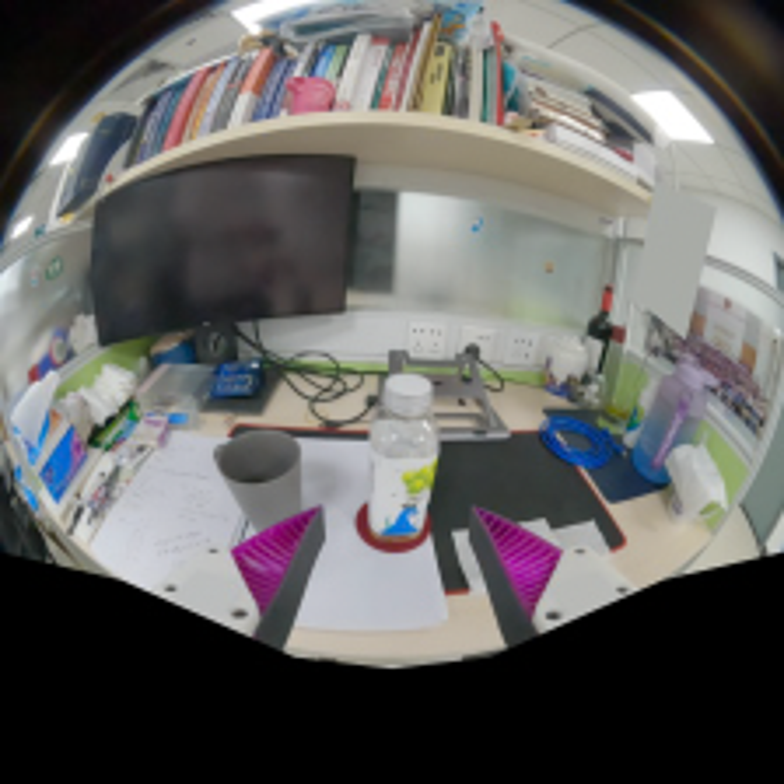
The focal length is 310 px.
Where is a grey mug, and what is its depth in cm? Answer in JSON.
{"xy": [264, 470], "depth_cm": 32.0}
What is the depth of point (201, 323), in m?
0.482
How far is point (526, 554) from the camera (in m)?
0.094
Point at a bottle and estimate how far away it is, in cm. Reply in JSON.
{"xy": [404, 435], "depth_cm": 24.3}
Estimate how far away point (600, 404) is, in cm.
56.7
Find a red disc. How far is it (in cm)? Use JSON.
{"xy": [362, 519], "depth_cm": 33.0}
